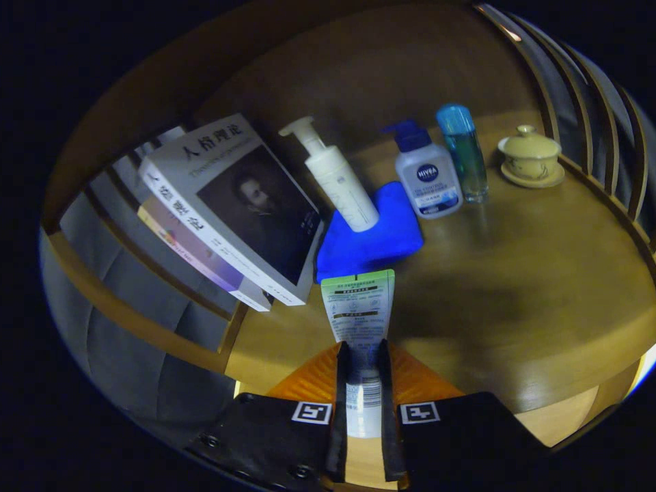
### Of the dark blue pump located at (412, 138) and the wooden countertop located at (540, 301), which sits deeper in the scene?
The dark blue pump, I'd say.

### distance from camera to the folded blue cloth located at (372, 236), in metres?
About 0.255 metres.

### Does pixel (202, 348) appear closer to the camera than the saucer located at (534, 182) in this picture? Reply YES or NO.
NO

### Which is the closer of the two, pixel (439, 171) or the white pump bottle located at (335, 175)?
Pixel (439, 171).

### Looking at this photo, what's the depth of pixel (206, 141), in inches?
It's roughly 7.7 inches from the lens.

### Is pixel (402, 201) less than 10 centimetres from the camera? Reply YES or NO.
NO

